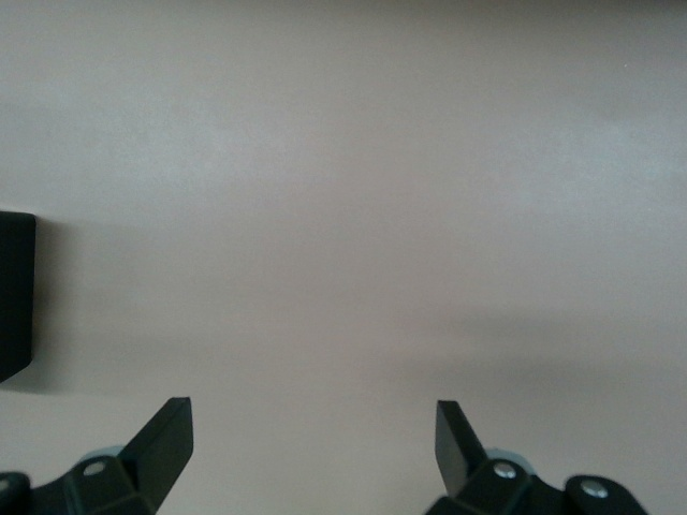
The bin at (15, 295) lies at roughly 54.0 centimetres from the camera.
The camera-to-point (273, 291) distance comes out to 57.4 centimetres.
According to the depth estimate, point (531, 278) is 56.5 centimetres from the camera.
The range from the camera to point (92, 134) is 55.5 centimetres.
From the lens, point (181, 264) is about 57.2 centimetres away.
